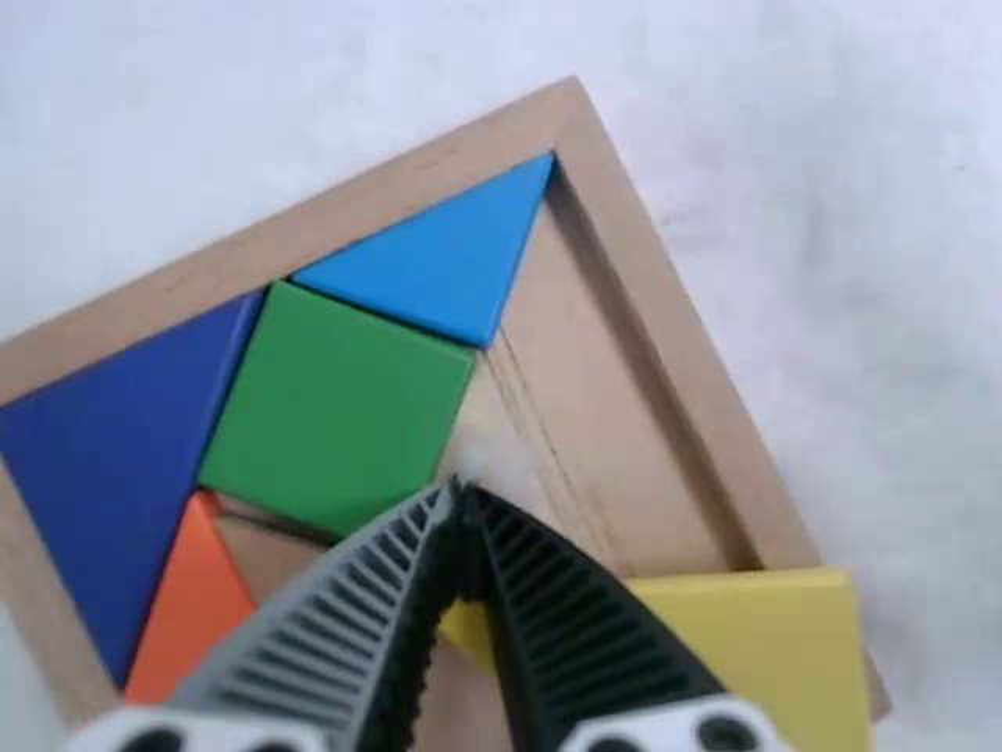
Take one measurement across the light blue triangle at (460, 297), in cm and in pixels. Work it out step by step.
True size ≈ 2.4 cm
Edges: (420, 213), (483, 346)
Apparent size = √((483 − 420)² + (346 − 213)²) = 147 px
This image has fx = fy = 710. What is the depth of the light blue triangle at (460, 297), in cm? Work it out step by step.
Distance = focal length × true size ÷ apparent size = 710 × 2.4 ÷ 147 = 11.6 cm
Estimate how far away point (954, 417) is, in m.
0.124
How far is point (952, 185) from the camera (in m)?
0.125
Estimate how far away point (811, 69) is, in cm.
12.5
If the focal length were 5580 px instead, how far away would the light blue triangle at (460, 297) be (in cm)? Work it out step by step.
Distance = focal length × true size ÷ apparent size = 5580 × 2.4 ÷ 147 = 91.1 cm
